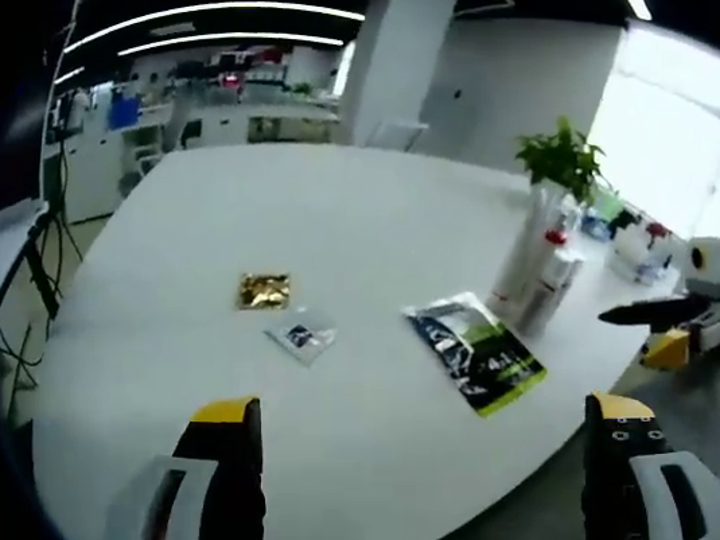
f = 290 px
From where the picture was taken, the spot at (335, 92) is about 4.33 metres away.
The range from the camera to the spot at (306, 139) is 4.12 metres.
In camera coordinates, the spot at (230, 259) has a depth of 0.38 metres.
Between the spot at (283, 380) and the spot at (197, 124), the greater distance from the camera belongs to the spot at (197, 124).
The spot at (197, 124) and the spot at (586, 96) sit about 3.18 metres from each other.
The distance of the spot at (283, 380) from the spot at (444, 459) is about 0.16 metres.
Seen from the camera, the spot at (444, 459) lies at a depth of 0.19 metres.
